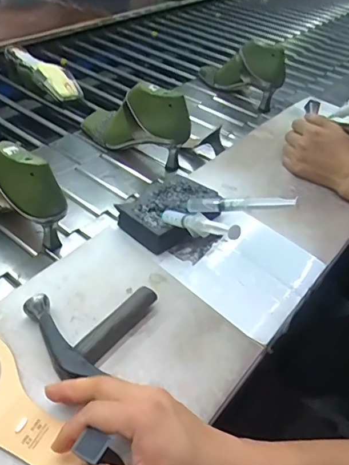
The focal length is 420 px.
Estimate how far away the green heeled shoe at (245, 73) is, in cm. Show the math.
Edges: (198, 73), (269, 109)
Actual size across the line of sight: about 19.1 cm
Apparent size = sqrt((269 - 198)^2 + (109 - 73)^2) = 80 px
Distance = focal length * actual size / apparent size = 420 * 19.1 / 80 = 100.3 cm
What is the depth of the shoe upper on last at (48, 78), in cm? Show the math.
Edges: (4, 50), (83, 98)
Actual size across the line of sight: about 21.4 cm
Apparent size = sqrt((83 - 4)^2 + (98 - 50)^2) = 92 px
Distance = focal length * actual size / apparent size = 420 * 21.4 / 92 = 97.7 cm
